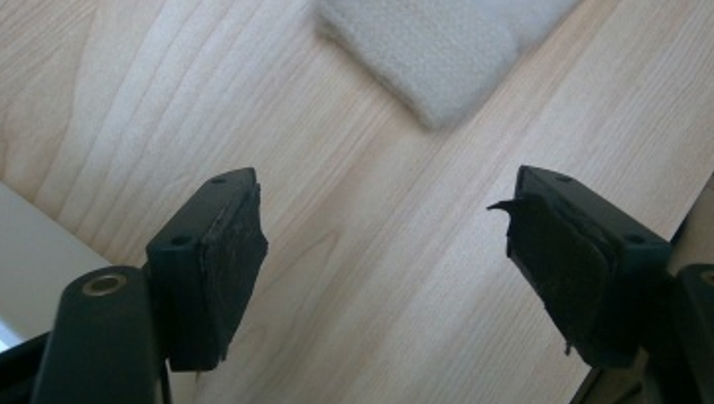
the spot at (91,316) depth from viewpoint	2.5 in
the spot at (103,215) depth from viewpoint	6.5 in
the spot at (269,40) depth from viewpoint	7.0 in
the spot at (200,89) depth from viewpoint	6.9 in
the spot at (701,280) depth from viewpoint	2.7 in
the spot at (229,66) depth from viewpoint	6.9 in
